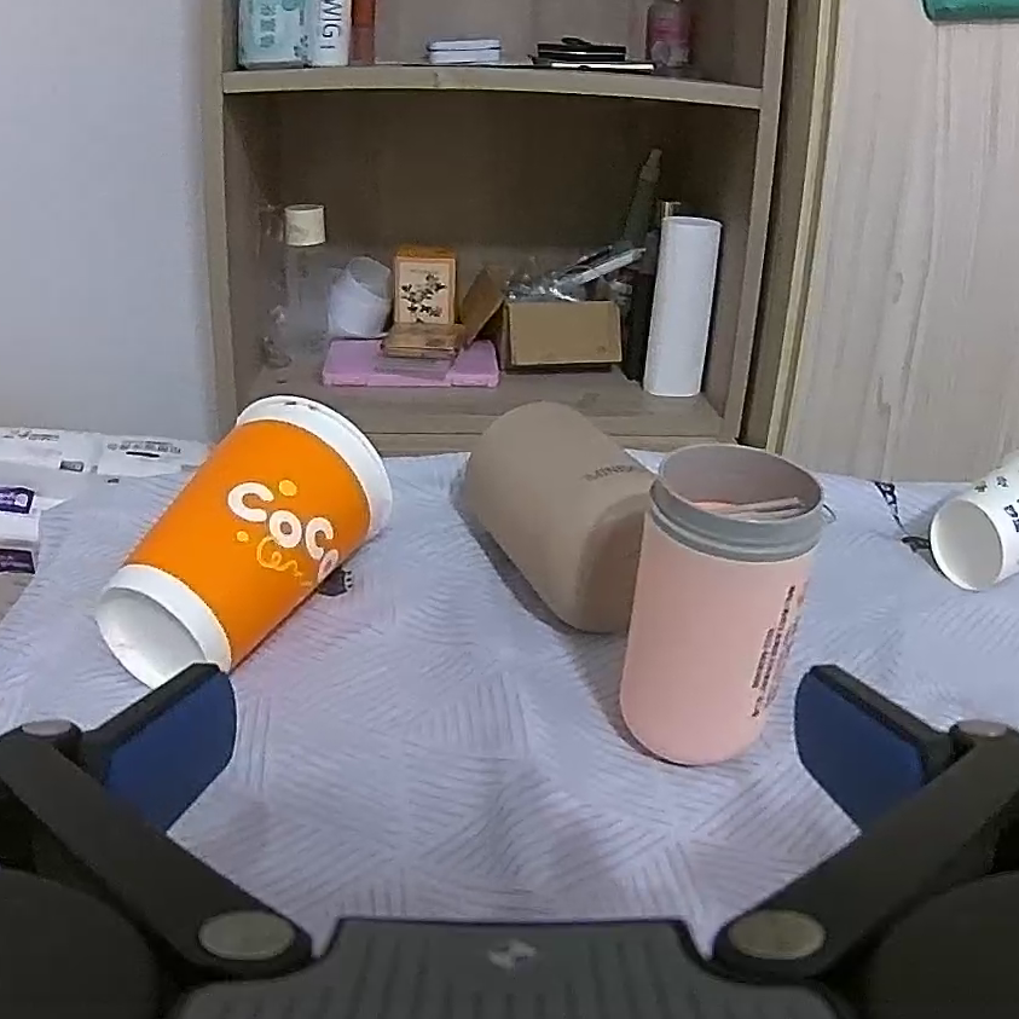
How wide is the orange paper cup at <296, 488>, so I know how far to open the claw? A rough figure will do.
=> 70 millimeters
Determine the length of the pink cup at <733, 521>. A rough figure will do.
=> 120 millimeters
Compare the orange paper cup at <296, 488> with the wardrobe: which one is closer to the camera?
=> the orange paper cup
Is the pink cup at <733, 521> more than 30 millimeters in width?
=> yes
